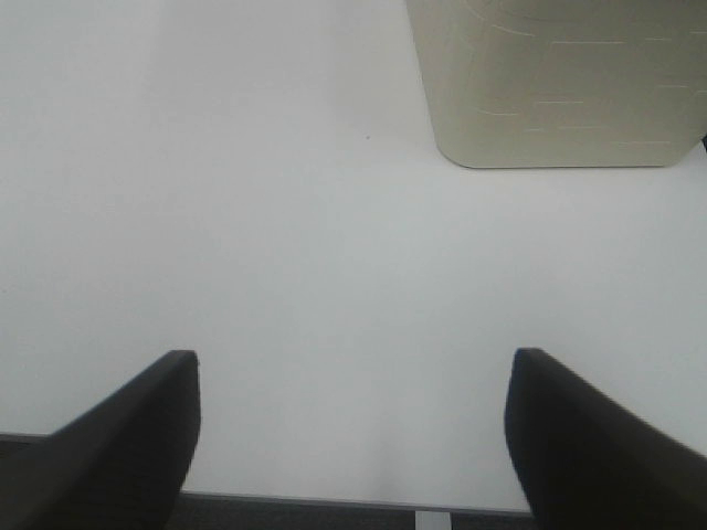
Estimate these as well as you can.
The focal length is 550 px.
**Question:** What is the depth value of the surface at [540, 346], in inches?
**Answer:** Around 13.1 inches.

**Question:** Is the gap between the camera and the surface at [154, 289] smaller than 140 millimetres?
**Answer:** No.

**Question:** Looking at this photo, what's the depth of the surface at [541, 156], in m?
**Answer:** Around 0.397 metres.

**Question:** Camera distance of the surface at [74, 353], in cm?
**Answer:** Around 31.8 centimetres.

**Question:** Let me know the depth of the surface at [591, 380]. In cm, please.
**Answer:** Around 32.3 centimetres.

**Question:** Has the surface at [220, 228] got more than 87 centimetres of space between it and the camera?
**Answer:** No.

